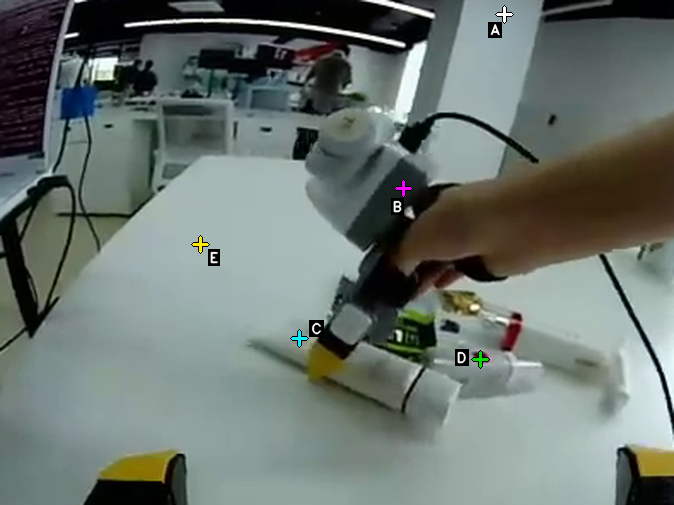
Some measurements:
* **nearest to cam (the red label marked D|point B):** Point B.
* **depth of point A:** 229 centimetres.
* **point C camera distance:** 33 centimetres.
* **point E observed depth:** 49 centimetres.
